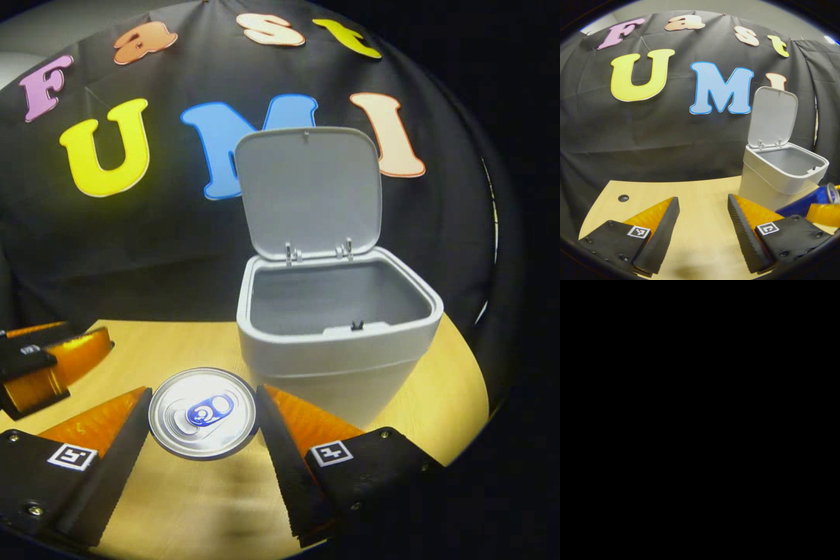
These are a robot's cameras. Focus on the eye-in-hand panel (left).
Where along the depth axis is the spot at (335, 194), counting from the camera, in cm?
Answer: 30.3 centimeters
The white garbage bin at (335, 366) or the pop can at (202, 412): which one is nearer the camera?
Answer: the pop can
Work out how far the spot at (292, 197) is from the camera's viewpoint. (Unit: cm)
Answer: 30.4 centimeters
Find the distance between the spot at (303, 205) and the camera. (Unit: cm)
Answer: 31.1 centimeters
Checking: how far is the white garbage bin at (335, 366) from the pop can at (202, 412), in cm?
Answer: 12.6 centimeters
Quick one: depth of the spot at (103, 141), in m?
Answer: 0.436 meters
